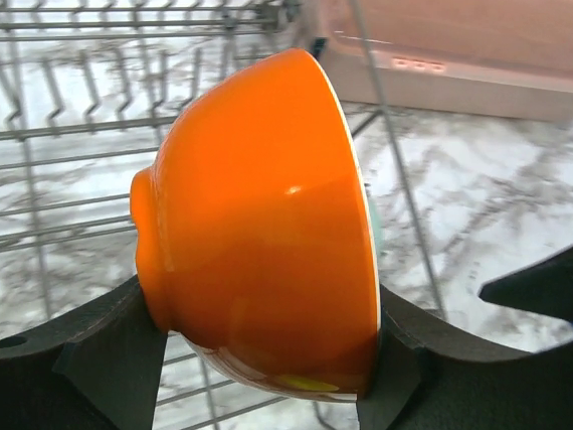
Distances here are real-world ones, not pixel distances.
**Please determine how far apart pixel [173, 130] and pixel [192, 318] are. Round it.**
Close to 6 centimeters.

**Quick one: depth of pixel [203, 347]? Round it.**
11 centimeters, roughly.

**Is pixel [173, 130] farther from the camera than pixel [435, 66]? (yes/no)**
no

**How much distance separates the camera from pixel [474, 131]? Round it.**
It's 52 centimeters away.

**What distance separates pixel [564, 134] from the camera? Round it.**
Roughly 58 centimeters.

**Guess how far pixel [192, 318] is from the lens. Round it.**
The camera is 11 centimeters from pixel [192, 318].

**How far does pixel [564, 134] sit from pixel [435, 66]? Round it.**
About 33 centimeters apart.

